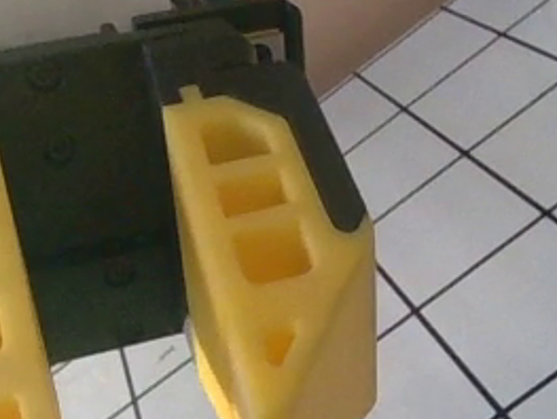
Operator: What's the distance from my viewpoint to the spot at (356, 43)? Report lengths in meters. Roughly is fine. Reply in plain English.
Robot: The spot at (356, 43) sits 0.84 meters from the camera.
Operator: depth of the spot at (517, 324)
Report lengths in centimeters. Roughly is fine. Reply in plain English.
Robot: Seen from the camera, the spot at (517, 324) lies at a depth of 48 centimeters.
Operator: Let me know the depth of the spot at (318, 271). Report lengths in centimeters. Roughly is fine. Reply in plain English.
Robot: The spot at (318, 271) appears at a camera distance of 12 centimeters.
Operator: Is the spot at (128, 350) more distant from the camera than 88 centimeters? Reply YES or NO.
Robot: NO
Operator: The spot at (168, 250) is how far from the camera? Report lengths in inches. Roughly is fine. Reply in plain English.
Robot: In this image, the depth of the spot at (168, 250) is roughly 7 inches.
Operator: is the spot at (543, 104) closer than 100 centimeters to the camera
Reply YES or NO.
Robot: YES
